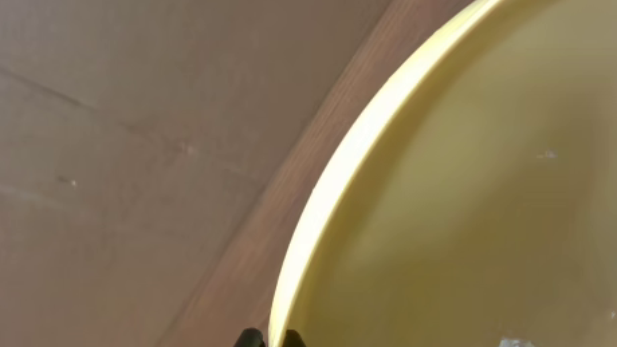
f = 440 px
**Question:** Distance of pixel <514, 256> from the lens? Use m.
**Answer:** About 0.153m.

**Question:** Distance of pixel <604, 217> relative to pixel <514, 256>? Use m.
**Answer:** About 0.039m.

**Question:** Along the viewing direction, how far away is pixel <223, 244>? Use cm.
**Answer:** About 64.0cm.

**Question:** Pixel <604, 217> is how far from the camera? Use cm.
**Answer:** About 16.3cm.

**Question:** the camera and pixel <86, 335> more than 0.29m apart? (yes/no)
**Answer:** Yes.

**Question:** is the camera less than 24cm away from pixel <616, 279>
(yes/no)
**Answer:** Yes.

